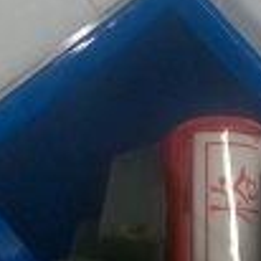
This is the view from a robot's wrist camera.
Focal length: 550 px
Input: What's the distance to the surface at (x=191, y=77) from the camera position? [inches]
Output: It's roughly 5.5 inches from the lens.
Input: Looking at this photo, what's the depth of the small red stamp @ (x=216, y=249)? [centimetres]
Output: It's roughly 9.1 centimetres from the lens.
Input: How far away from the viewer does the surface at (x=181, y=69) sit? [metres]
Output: Estimated at 0.140 metres.
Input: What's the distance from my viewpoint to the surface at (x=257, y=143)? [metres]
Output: Close to 0.100 metres.
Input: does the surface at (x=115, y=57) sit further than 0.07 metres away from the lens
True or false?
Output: True
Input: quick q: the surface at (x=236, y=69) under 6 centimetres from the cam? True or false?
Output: False
